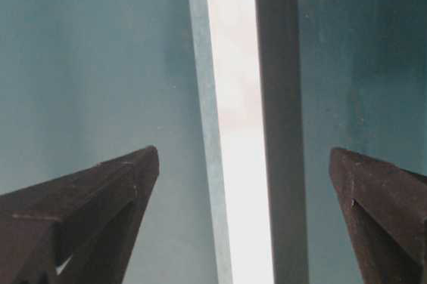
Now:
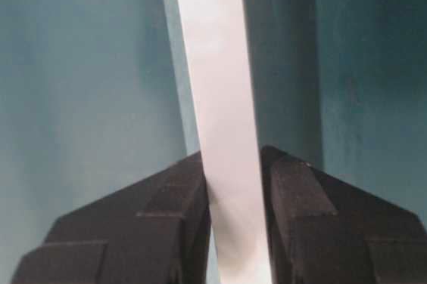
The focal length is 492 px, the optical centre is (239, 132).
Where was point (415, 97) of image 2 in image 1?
[415, 115]
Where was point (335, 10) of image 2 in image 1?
[344, 35]
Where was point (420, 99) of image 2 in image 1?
[420, 116]
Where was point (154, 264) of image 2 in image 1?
on the gripper
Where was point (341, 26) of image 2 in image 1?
[349, 49]
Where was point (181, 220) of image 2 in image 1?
on the gripper
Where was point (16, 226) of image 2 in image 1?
hidden
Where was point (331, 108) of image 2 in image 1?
[339, 123]
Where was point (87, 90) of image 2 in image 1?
[118, 102]
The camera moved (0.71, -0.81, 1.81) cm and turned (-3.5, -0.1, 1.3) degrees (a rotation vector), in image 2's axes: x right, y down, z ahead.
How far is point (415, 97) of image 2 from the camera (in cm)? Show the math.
Match in image 1: (415, 115)
Lens distortion: small
With the camera's turn undone = (415, 115) rotated by (3.5, 0.1, -1.3) degrees = (416, 81)
Disparity in y = 81 - 97 = -16 px
Pixels from centre = 81 - 132 = -51 px
Depth = (focal length * move down - pixels from centre * move ahead) / disparity = (492 * (-0.81) - (-51) * 1.81) / (-16) = (-398.52 - (-92.31)) / (-16) = -306.21 / (-16) = 19.1 cm
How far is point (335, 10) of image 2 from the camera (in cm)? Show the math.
Match in image 1: (344, 35)
Lens distortion: small
With the camera's turn undone = (344, 35) rotated by (3.5, 0.1, -1.3) degrees = (344, 1)
Disparity in x = 344 - 335 = 9 px, too small to triangulate
Estimated depth ≈ 17.3 cm
